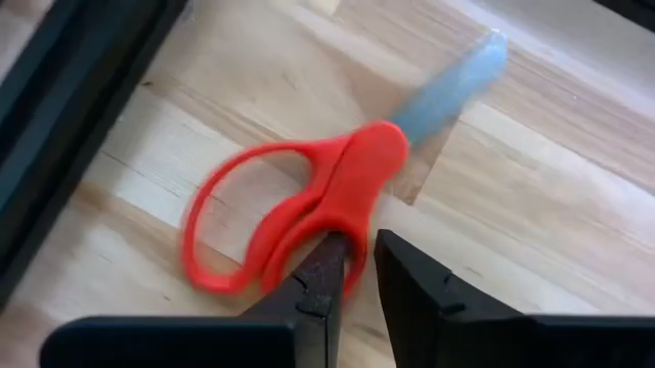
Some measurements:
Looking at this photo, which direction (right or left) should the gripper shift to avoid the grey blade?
Left.
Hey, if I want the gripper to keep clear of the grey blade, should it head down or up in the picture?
Down.
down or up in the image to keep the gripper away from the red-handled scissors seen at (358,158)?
Down.
